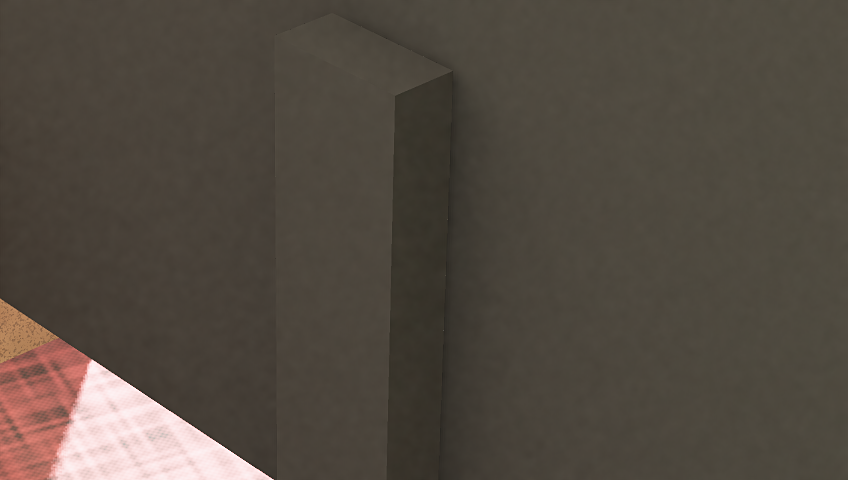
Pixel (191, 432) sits 1067 millimetres from the camera.
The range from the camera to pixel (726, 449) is 729 millimetres.
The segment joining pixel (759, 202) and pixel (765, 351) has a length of 47 millimetres.
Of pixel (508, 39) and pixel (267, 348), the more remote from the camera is pixel (267, 348).
